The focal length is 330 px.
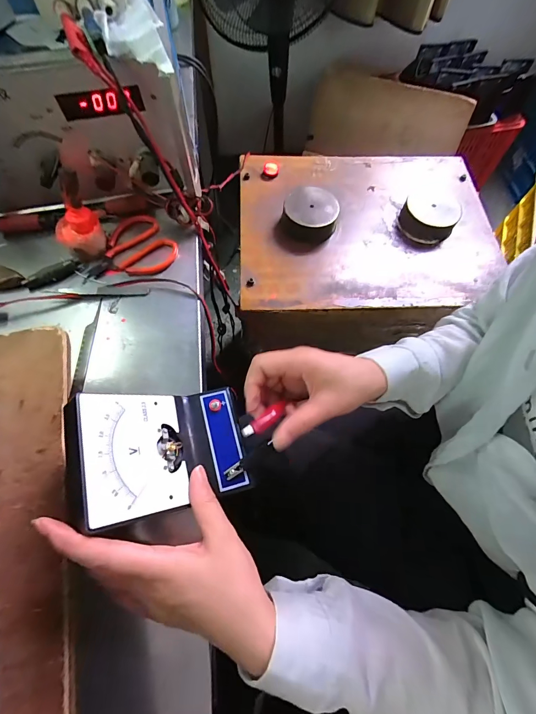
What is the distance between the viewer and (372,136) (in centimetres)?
111.5

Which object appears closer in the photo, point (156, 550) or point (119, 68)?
point (156, 550)

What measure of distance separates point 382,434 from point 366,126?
1.084 meters

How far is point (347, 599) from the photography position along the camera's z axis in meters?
0.273

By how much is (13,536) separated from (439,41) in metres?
1.748

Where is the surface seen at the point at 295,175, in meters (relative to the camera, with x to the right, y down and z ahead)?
(0.053, -0.351, 0.638)

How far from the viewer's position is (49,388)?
326 mm

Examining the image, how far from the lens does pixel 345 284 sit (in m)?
0.534

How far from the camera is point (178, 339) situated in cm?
35.7

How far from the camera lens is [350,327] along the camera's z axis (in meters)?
0.573

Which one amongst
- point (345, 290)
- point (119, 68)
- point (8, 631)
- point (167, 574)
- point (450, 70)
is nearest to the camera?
point (167, 574)

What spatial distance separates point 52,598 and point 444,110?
1.446 m

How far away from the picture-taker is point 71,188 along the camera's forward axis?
347 mm

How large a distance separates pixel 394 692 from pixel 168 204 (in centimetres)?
50.0

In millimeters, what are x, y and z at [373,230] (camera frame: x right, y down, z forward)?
(188, -226, 588)

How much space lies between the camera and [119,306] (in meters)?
0.373

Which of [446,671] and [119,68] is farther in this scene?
[119,68]

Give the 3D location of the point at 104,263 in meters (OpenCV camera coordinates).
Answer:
(-0.194, -0.111, 0.392)

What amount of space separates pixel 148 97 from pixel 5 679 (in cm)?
51.4

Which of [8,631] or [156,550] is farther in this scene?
[8,631]

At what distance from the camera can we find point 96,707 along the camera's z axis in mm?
267

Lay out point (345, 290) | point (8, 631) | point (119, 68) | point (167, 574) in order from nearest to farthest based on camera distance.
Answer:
1. point (167, 574)
2. point (8, 631)
3. point (119, 68)
4. point (345, 290)

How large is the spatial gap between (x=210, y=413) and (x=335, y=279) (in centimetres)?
33.7
